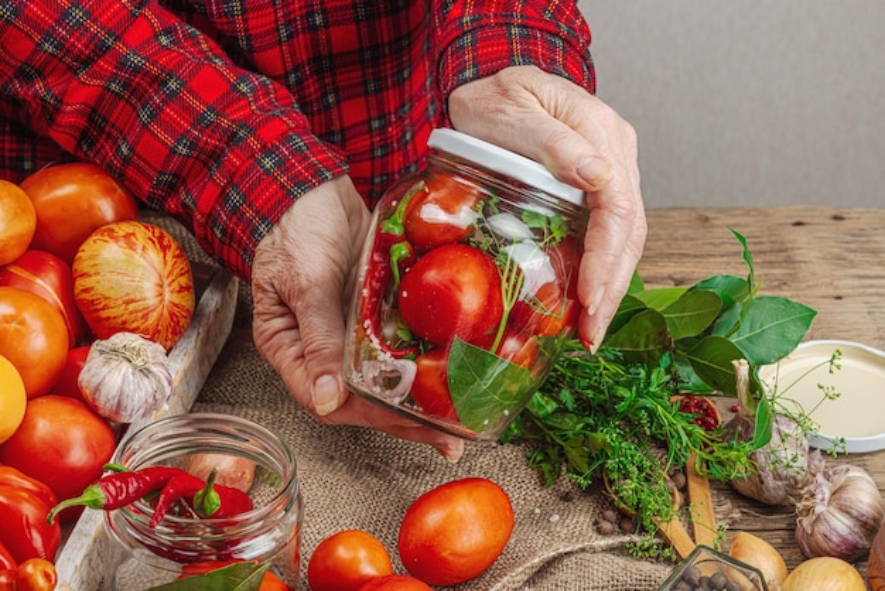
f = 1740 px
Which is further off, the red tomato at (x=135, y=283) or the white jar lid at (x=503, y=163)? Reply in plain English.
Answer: My answer is the red tomato.
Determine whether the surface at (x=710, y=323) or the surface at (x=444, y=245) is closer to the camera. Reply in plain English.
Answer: Closer: the surface at (x=444, y=245)
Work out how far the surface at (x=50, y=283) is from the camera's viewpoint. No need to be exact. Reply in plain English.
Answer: Roughly 1017 mm.
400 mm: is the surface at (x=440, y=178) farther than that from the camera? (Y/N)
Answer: Y.
